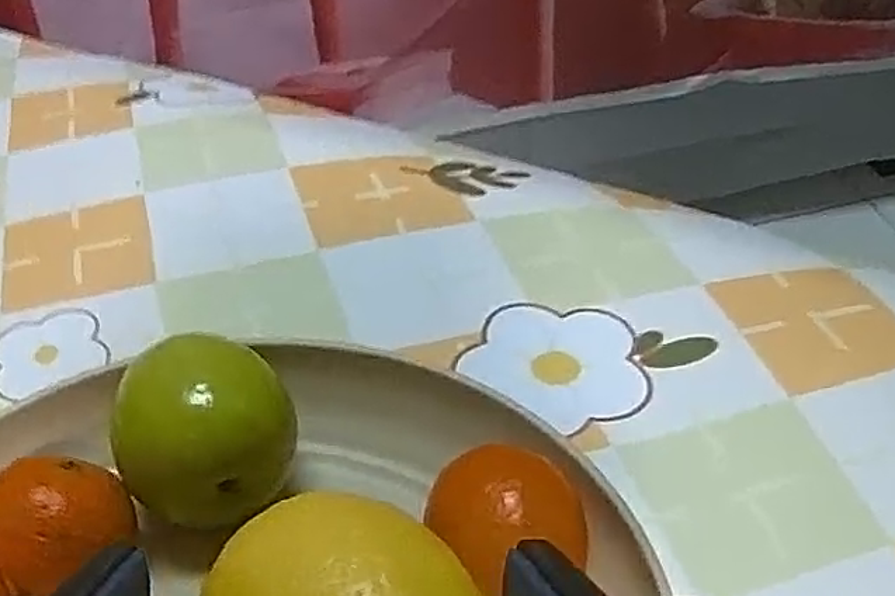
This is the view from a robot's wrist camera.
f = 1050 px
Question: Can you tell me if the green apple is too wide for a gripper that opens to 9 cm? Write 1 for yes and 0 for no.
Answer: 0

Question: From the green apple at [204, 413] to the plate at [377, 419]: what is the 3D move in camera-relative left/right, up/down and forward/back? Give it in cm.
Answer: 4.1 right; 0.4 down; 2.5 forward

